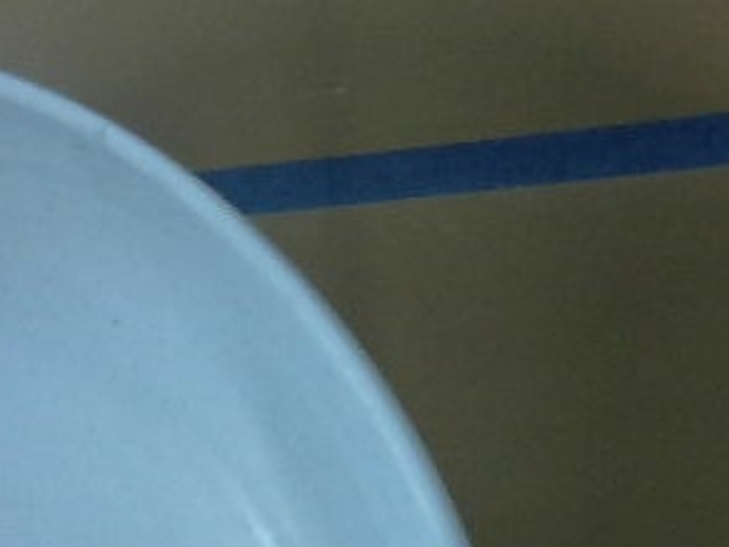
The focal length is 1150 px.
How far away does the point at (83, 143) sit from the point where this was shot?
approx. 15.2 cm

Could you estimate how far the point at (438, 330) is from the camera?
approx. 23.5 cm

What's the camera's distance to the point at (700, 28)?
approx. 22.1 cm

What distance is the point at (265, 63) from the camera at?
approx. 24.1 cm

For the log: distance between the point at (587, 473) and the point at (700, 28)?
approx. 8.9 cm

